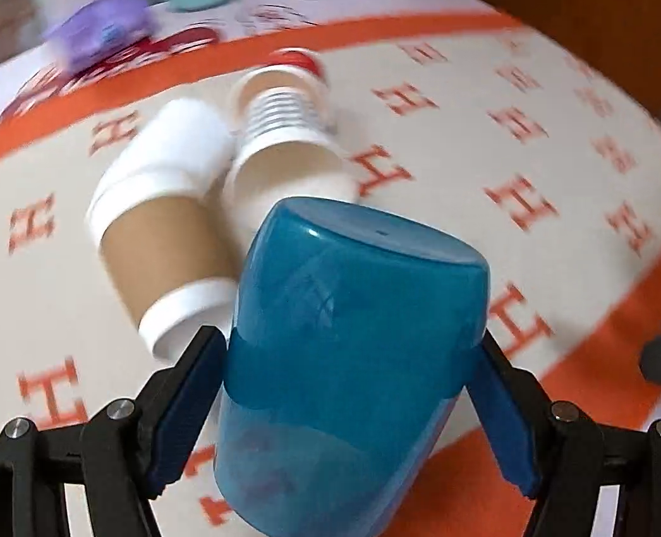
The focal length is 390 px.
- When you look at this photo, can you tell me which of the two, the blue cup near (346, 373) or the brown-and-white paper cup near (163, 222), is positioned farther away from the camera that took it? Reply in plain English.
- I think the brown-and-white paper cup.
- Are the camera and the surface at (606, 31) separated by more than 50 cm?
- yes
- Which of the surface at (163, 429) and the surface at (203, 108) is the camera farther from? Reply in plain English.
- The farther one is the surface at (203, 108).
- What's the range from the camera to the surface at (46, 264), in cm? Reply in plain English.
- Somewhere near 21.6 cm.
